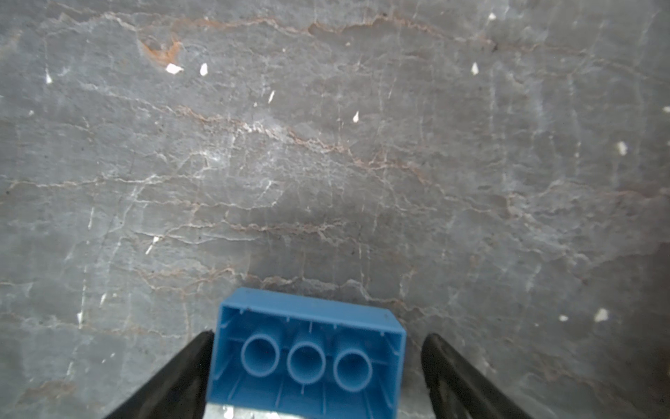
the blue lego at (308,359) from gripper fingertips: 0.8 cm
